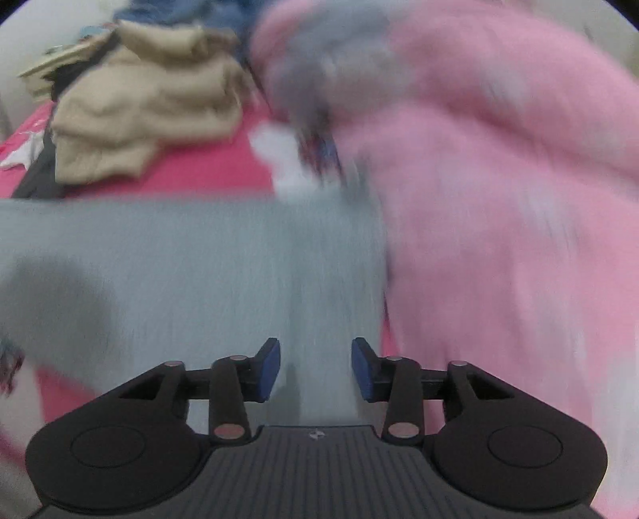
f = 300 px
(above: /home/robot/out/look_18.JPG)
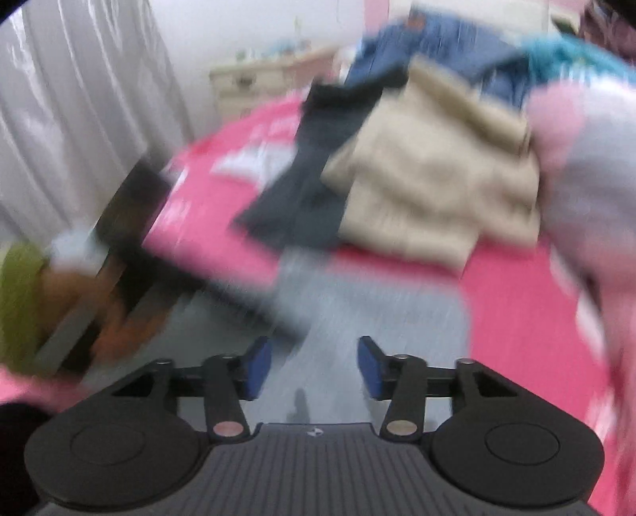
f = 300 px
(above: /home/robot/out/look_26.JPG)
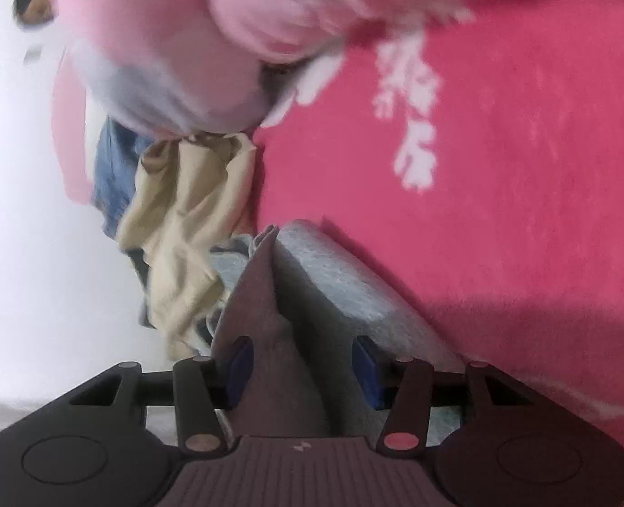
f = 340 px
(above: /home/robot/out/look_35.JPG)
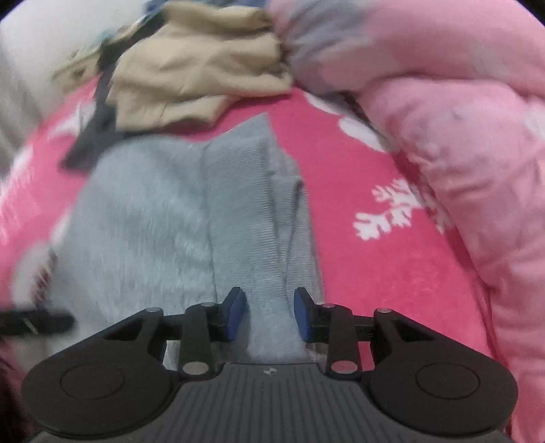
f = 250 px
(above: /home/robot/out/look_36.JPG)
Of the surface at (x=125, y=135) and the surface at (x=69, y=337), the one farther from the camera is the surface at (x=125, y=135).
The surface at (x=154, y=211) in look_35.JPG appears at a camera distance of 44.1 cm.
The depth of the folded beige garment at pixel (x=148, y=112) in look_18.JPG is 30.1 cm.
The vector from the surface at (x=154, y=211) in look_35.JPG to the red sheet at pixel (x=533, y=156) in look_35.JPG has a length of 46.0 cm.
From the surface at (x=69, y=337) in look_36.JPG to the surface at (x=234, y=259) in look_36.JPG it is 15.8 cm.
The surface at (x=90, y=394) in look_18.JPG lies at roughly 20.0 cm from the camera.
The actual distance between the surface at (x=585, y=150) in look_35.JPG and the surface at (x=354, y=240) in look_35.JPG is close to 13.1 cm.
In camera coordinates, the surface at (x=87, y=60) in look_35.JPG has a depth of 17.5 cm.
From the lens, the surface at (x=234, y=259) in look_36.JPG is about 15.5 cm away.
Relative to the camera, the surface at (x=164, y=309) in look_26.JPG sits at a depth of 20.9 cm.
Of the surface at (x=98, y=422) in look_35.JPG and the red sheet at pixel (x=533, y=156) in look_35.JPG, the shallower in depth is the surface at (x=98, y=422) in look_35.JPG.
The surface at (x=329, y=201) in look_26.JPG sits 36.1 cm from the camera.
